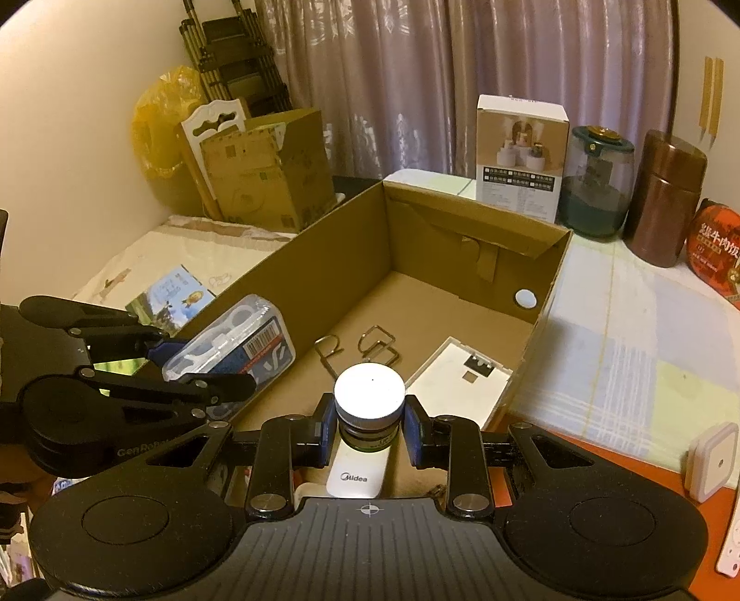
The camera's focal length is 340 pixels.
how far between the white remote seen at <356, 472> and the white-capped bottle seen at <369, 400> Around 5.5 inches
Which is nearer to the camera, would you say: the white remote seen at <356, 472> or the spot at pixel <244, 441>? The spot at pixel <244, 441>
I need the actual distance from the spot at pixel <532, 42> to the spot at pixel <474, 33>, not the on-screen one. Around 8.7 inches
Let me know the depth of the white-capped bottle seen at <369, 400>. Around 5.0 inches
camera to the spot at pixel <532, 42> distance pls Around 33.9 inches
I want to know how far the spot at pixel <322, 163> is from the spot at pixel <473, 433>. Around 48.7 inches
